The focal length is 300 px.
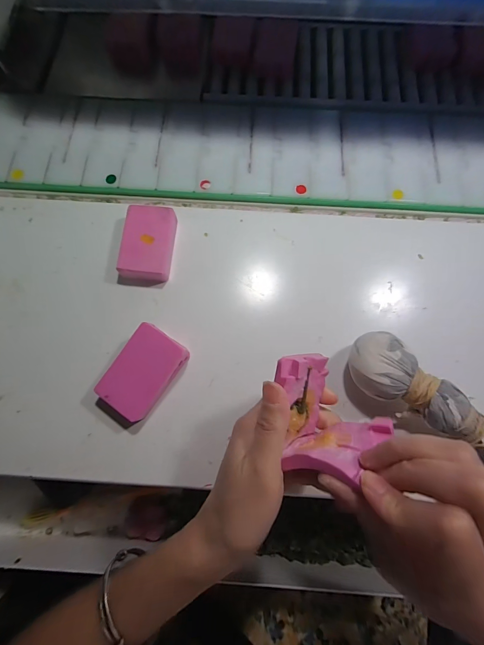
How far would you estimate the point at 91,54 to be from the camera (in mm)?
365

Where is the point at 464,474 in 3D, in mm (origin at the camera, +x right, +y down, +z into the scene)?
(86, 59, 118)

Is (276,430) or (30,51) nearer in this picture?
(276,430)

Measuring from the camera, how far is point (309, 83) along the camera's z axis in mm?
349

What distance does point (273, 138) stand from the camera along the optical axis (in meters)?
0.317

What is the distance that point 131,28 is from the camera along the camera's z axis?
13.25 inches

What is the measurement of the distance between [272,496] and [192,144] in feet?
1.068

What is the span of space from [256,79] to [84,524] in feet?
1.718

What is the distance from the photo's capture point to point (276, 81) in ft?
1.145

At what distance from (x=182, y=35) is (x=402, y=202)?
31.1 centimetres

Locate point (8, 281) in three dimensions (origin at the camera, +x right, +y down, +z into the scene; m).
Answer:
(-0.222, -0.040, 0.292)

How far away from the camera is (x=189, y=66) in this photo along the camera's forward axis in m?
0.359

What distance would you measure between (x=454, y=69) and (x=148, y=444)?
0.512 metres

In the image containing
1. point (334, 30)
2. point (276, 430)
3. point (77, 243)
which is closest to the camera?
point (276, 430)

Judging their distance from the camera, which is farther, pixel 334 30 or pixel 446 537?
pixel 334 30

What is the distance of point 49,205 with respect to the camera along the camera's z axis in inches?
12.35

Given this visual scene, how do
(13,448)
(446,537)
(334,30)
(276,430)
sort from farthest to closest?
(334,30), (13,448), (276,430), (446,537)

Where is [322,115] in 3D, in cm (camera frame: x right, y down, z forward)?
(8.8, -22.5, 32.6)

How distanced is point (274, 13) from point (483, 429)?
0.352 metres

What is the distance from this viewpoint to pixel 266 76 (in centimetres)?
34.9

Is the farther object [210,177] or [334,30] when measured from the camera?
[334,30]

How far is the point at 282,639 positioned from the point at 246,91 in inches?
22.31

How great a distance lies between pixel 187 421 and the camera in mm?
261
